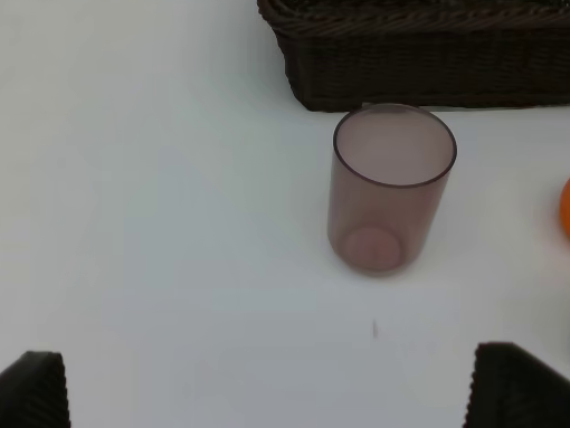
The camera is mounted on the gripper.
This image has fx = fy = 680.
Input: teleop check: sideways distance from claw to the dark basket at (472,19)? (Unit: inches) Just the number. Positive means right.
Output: +5.7
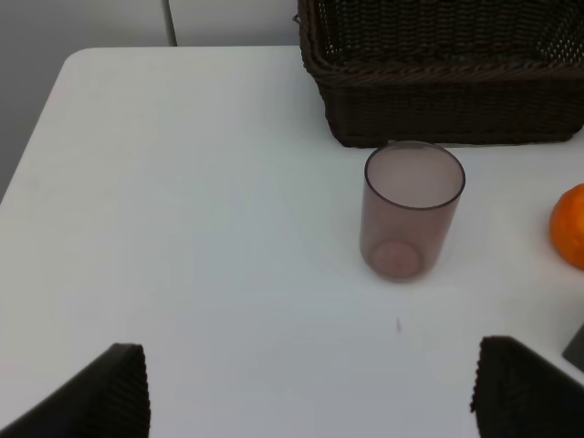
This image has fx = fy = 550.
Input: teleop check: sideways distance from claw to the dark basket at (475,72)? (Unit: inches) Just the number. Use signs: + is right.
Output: +5.7
